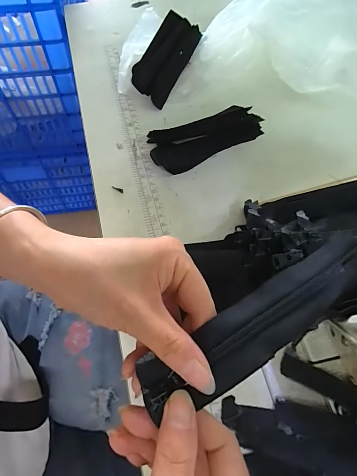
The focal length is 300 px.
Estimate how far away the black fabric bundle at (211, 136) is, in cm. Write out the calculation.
Edge pixels: (149, 155), (263, 119)
Real size ≈ 13.8 cm
Size in the image = √((263 − 149)² + (155 − 119)²) = 120 px
Depth = focal length × real size ÷ size in the image = 300 × 13.8 ÷ 120 = 34.5 cm
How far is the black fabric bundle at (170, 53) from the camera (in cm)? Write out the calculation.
Edge pixels: (187, 20), (143, 94)
Real size ≈ 11.4 cm
Size in the image = √((187 − 143)² + (94 − 20)²) = 86 px
Depth = focal length × real size ÷ size in the image = 300 × 11.4 ÷ 86 = 39.8 cm
